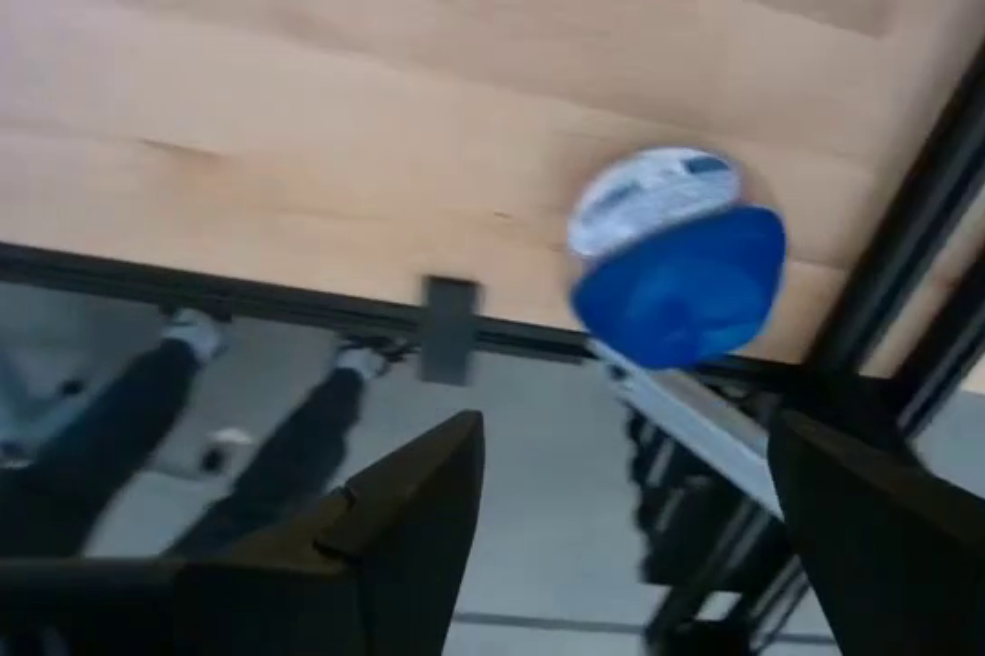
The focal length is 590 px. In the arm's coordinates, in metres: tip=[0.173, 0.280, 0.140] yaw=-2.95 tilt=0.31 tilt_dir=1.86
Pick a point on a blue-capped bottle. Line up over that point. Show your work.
Blue-capped bottle: at (677, 274)
Going straight down, the gripper lands at: (592, 138)
Error right in the image ≈ 0.020 m
Error up in the image ≈ -0.010 m
Image right, in the arm's axes = (cos(yaw), sin(yaw)) = (cos(-2.95), sin(-2.95)) = (-0.982, -0.190)
Image up, in the arm's axes = (-sin(yaw), cos(yaw)) = (0.190, -0.982)
Move = error right × image right + error up × image up = 0.020 × (-0.982, -0.190) + (-0.010) × (0.190, -0.982) = (-0.022, 0.006) m
New position = tip + move = (0.173, 0.280) + (-0.022, 0.006) = (0.151, 0.286) m
Distance to move = √((-0.022)² + 0.006²) = 0.023 m
Lined up before moving (within 0.02 m)? 0.023 ≥ 0.02, so no
